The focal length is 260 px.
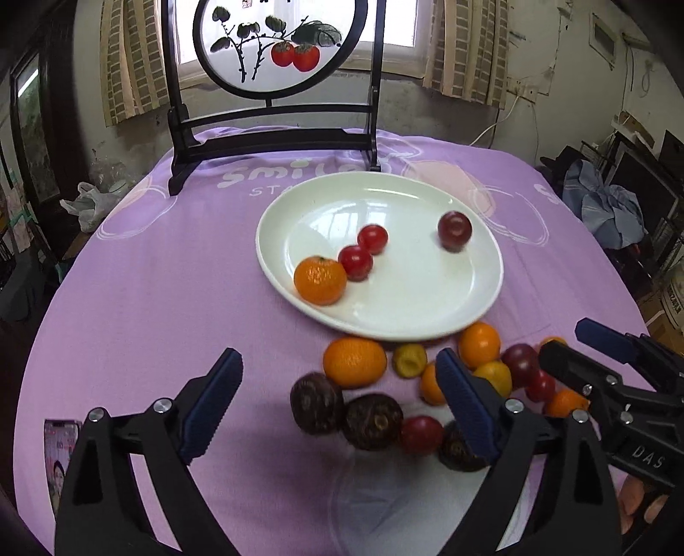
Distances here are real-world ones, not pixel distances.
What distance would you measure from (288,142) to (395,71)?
708mm

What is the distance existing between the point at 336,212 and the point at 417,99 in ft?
2.881

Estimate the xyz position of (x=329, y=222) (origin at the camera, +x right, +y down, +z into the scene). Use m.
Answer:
(-0.010, -0.069, 0.301)

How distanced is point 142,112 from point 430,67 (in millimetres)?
1073

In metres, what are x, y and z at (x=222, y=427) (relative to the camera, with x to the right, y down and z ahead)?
(-0.084, 0.106, 0.158)

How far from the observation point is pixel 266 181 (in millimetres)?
363

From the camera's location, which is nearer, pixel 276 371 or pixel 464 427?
pixel 464 427

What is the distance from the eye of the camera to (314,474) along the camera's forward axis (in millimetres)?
142

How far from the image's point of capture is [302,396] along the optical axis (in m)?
0.157

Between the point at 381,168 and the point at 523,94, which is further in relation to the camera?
the point at 523,94

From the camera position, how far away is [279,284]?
0.199 m

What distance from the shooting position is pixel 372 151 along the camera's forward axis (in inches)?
14.58

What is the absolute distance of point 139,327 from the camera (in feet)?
0.661

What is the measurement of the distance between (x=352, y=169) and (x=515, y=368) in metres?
0.362

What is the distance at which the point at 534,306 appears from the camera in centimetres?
23.6

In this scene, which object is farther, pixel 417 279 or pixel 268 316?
pixel 417 279

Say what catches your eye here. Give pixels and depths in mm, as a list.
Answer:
- white plate [427,317]: 219 mm
- purple tabletop [149,307]: 217 mm

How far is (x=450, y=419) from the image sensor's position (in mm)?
166
